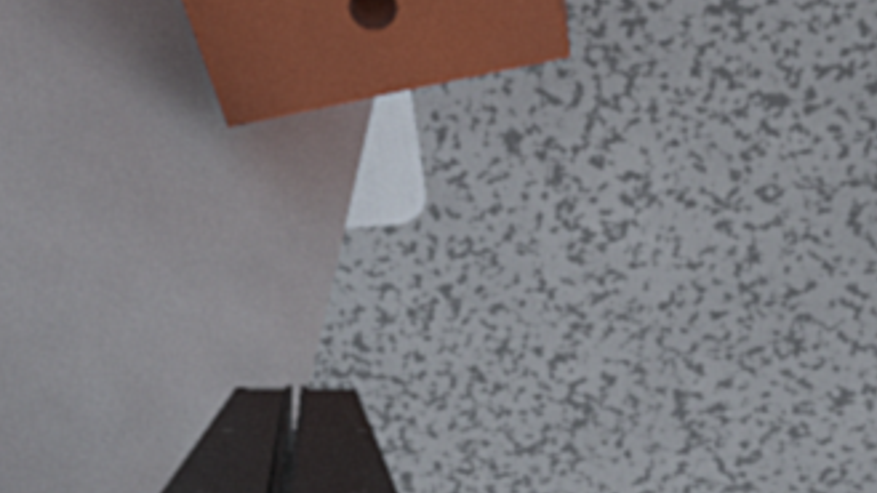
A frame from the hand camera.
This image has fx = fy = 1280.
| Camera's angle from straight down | 32° |
